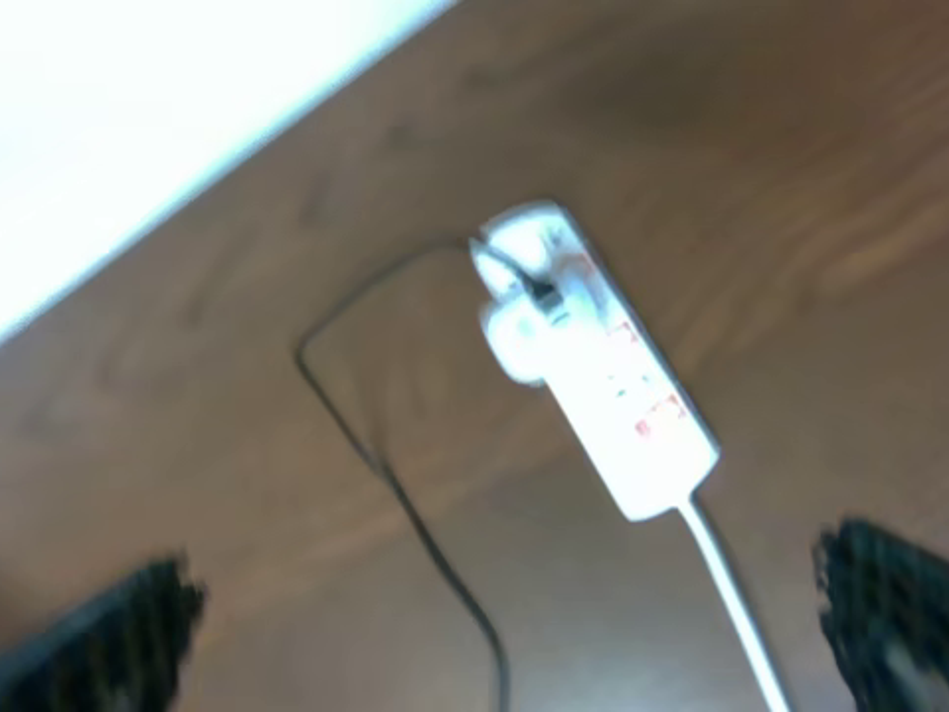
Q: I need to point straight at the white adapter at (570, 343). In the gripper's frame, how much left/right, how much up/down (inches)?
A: It's 2.0 in to the right and 3.2 in down in the gripper's frame.
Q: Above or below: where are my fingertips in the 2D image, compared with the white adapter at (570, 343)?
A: The fingertips appear below the white adapter at (570, 343) in the 2D image.
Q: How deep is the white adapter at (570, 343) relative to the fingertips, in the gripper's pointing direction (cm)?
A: 27.5 cm more.
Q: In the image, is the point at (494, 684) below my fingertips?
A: Yes.
